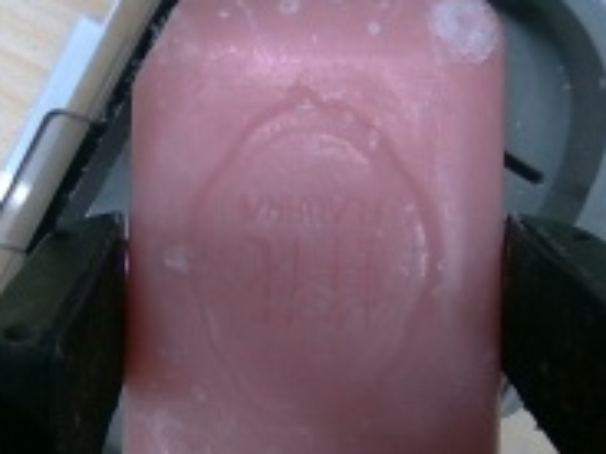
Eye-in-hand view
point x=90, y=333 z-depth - 7.8 centimetres.
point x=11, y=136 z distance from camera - 16.0 centimetres.
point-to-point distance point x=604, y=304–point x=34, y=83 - 12.9 centimetres.
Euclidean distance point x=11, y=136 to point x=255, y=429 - 10.5 centimetres.
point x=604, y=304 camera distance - 7.7 centimetres.
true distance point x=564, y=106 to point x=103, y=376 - 10.4 centimetres.
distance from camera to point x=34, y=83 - 15.8 centimetres.
